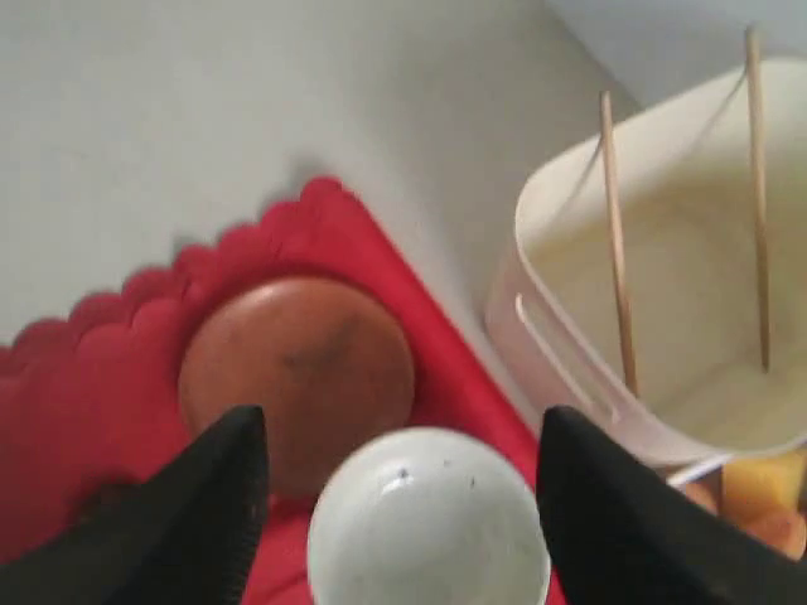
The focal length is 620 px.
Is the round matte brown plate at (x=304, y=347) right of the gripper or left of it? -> left
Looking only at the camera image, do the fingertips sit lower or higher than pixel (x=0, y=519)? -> higher
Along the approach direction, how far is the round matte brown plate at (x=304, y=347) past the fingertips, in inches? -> 10.9
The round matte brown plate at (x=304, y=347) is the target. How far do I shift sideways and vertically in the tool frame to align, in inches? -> left: 2.5; down: 4.6
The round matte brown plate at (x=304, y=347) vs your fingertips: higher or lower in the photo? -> higher
